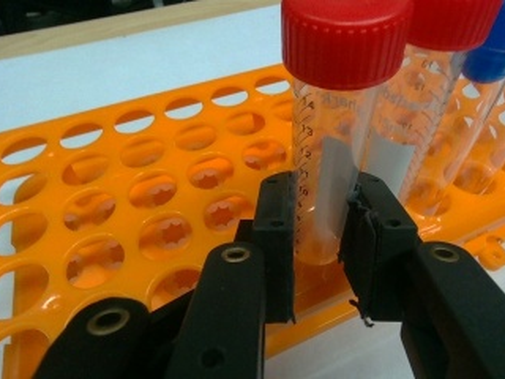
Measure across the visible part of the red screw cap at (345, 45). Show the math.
Real size ~ 1.7 cm
Edges: (283, 45), (404, 45)
Apparent size = 404 - 283 = 121 px
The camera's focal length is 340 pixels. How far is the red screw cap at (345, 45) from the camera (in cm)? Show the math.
Depth = focal length * real size / apparent size = 340 * 1.7 / 121 = 4.8 cm
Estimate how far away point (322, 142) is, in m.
0.06
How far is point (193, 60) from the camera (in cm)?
27.9
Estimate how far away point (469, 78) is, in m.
0.07
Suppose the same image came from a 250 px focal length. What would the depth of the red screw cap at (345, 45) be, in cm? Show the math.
Depth = focal length * real size / apparent size = 250 * 1.7 / 121 = 3.5 cm
